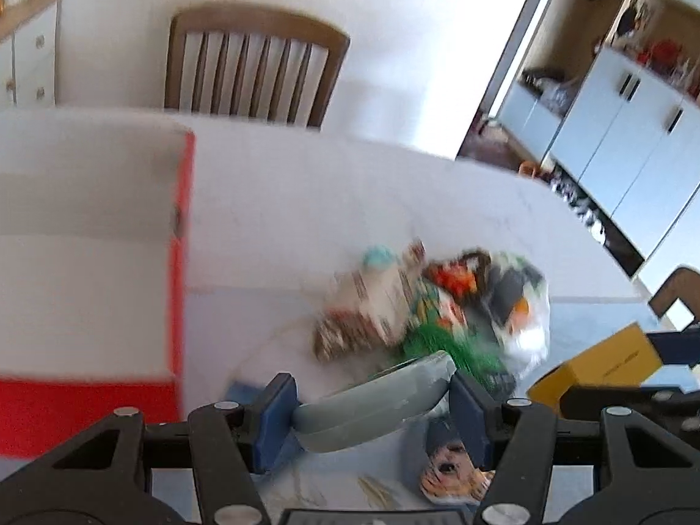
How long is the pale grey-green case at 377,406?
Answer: 50 mm.
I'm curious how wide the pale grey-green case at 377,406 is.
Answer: 16 mm.
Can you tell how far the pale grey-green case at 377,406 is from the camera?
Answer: 125 mm.
